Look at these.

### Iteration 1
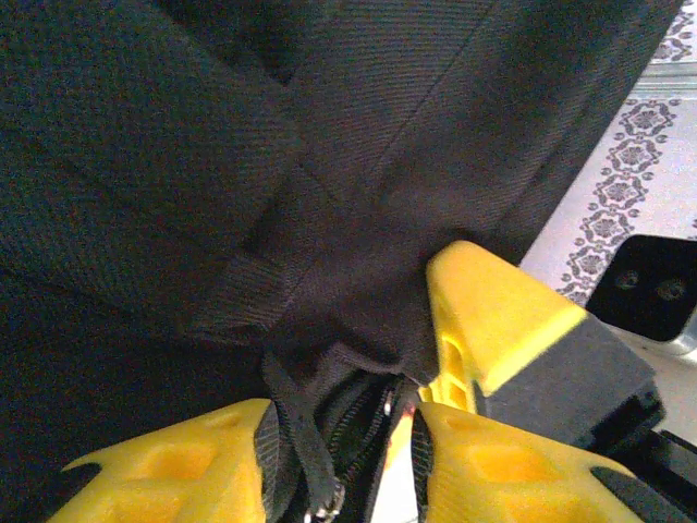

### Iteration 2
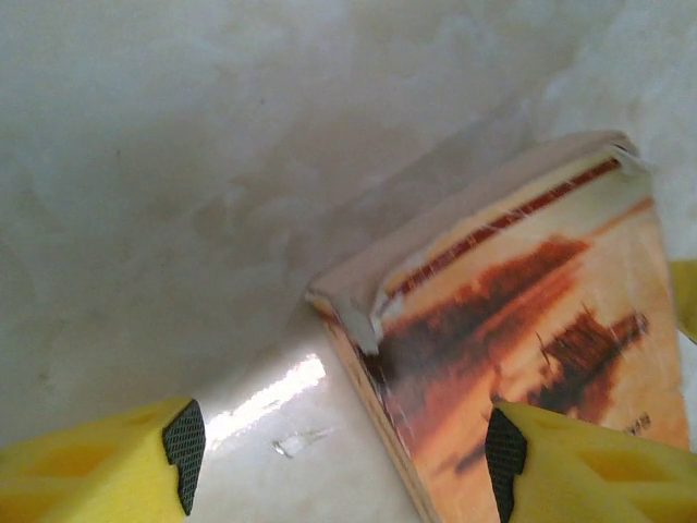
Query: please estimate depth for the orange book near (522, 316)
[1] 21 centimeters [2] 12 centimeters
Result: [2] 12 centimeters
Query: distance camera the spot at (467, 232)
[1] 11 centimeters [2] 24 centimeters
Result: [1] 11 centimeters
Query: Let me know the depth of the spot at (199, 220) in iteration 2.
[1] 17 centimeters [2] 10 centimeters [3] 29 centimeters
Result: [2] 10 centimeters
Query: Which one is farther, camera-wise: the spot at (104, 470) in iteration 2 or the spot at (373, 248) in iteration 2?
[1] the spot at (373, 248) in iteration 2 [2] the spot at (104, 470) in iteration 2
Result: [1] the spot at (373, 248) in iteration 2
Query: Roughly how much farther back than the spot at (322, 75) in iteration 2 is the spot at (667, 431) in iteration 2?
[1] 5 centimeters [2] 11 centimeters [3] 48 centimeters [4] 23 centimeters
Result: [1] 5 centimeters
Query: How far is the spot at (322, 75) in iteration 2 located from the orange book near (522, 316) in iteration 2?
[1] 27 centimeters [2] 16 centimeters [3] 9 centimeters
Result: [3] 9 centimeters
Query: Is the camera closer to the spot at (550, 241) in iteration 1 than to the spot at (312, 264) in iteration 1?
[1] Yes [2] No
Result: [2] No
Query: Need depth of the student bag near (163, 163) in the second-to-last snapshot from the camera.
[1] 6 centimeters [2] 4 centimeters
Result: [1] 6 centimeters
